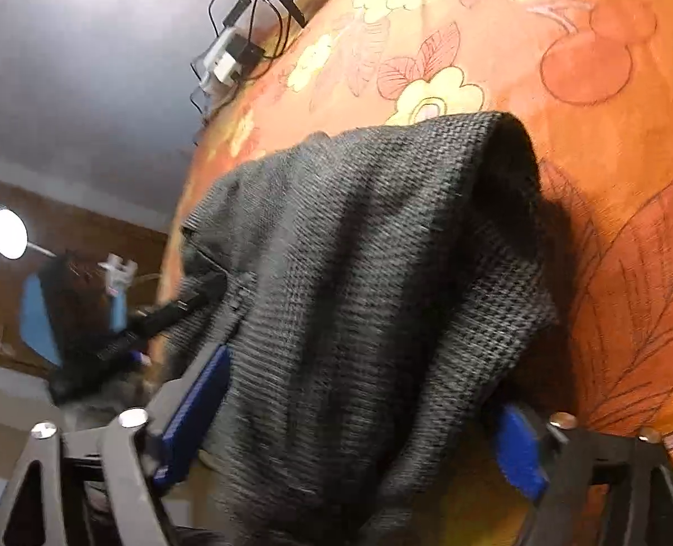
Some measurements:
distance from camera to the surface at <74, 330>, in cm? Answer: Around 19.5 cm.
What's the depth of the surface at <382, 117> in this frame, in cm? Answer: Around 19.4 cm.
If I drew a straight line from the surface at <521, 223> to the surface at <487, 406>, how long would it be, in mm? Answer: Around 54 mm.
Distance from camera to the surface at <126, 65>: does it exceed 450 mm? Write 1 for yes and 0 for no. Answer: 1
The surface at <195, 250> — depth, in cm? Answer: Around 24.7 cm.
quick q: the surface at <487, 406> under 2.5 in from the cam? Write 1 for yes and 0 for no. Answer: 0
